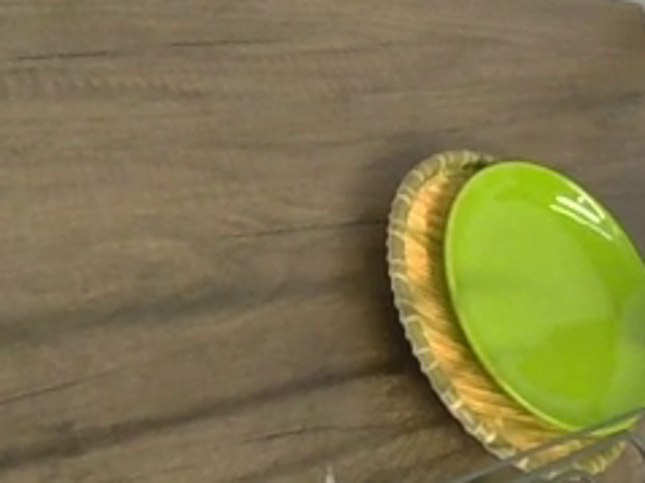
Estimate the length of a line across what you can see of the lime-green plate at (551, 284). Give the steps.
Physical size ≈ 15.3 cm
Edge pixels: (488, 168), (618, 428)
Size in the image = sqrt((618 - 488)^2 + (428 - 168)^2) = 291 px
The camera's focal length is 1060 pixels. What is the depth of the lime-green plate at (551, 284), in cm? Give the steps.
Depth = focal length * physical size / size in the image = 1060 * 15.3 / 291 = 55.7 cm
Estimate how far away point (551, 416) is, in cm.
51.9
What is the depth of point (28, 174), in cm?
40.2
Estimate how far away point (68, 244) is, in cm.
39.9
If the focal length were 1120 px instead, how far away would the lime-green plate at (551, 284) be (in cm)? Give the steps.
Depth = focal length * physical size / size in the image = 1120 * 15.3 / 291 = 58.9 cm
